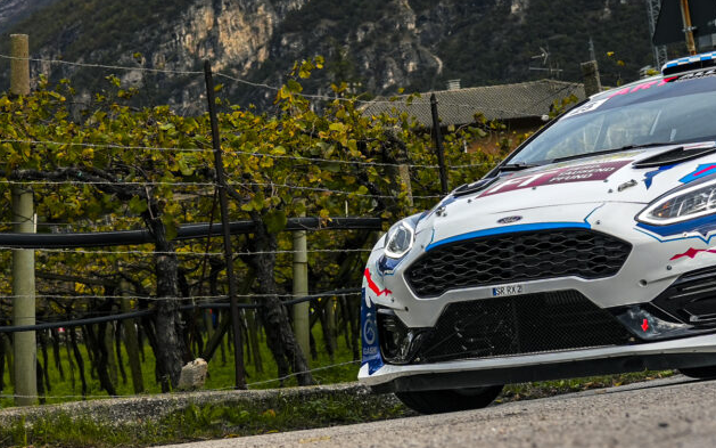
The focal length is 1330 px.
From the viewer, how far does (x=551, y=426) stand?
4.15 metres

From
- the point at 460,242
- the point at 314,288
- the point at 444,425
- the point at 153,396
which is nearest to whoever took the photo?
the point at 444,425

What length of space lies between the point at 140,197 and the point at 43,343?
11907 millimetres

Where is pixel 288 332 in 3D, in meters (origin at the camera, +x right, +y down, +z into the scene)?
(-0.61, 0.96, 11.83)

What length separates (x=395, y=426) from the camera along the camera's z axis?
5.58 meters

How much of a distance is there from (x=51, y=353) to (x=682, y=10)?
25.6m

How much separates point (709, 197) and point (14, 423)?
3.75m

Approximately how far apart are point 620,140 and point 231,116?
6.38m

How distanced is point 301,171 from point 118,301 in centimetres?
567

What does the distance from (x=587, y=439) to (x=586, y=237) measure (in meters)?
2.23

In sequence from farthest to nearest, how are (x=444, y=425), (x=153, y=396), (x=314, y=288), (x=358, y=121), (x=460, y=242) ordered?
(x=314, y=288) > (x=358, y=121) > (x=153, y=396) > (x=460, y=242) > (x=444, y=425)

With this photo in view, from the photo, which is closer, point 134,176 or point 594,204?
point 594,204

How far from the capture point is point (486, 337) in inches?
237

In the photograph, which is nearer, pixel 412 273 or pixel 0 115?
pixel 412 273

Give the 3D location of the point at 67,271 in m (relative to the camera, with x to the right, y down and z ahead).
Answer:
(-3.76, 0.62, 17.54)

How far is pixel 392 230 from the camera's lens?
6677 millimetres

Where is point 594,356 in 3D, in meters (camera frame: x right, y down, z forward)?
(1.02, 0.57, 5.67)

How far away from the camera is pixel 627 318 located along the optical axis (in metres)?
5.63

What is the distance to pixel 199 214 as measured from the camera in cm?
1265

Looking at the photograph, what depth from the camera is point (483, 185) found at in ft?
22.1

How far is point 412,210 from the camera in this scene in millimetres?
12463

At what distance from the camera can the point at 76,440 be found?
273 inches

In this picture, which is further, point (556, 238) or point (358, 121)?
point (358, 121)
